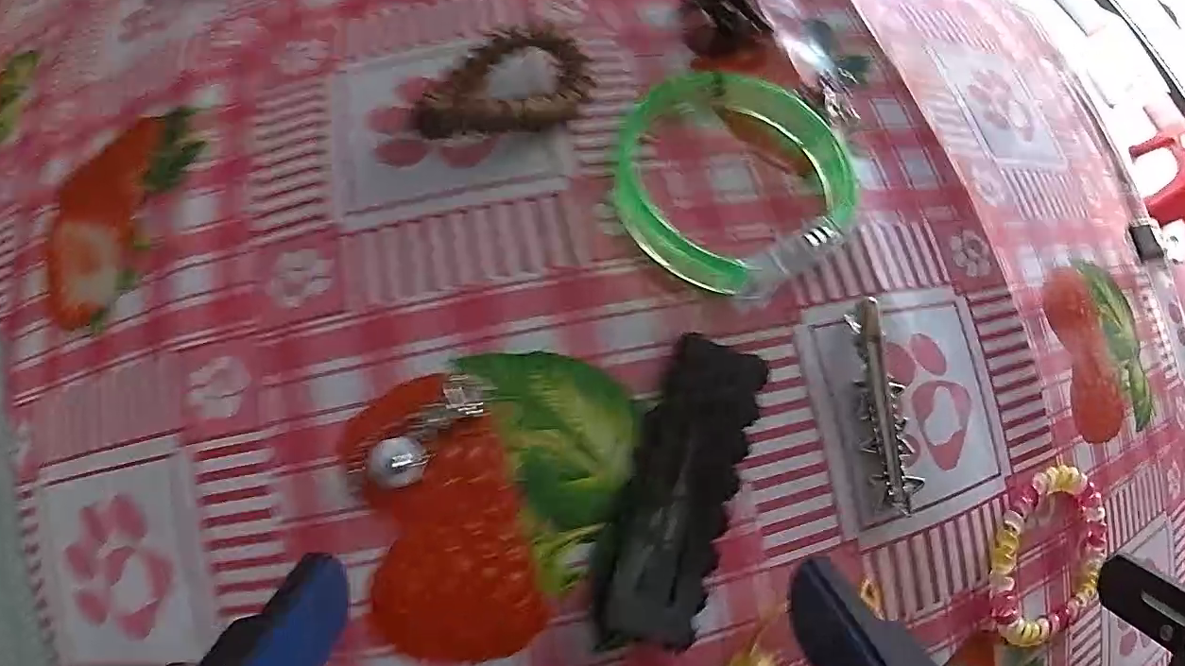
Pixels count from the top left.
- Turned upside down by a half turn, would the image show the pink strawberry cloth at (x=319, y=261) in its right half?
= yes
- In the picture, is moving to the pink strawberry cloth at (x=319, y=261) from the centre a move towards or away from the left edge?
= towards
